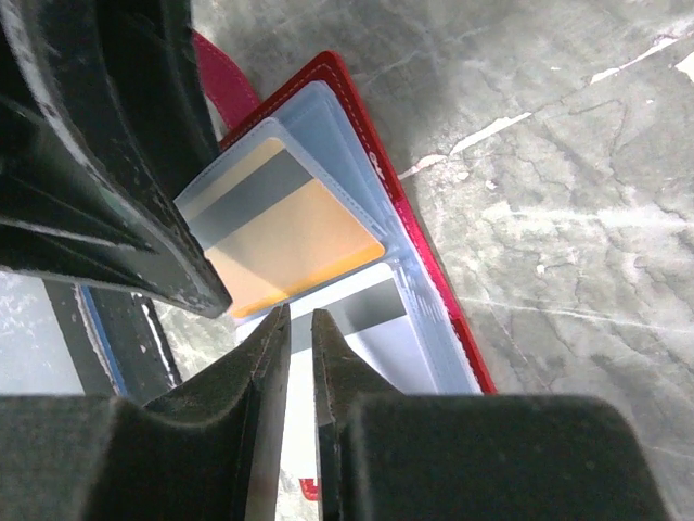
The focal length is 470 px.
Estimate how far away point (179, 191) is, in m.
0.16
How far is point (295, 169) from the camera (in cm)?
15.5
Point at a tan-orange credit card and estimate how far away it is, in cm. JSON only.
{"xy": [281, 238], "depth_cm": 16.7}
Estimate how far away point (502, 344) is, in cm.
15.0
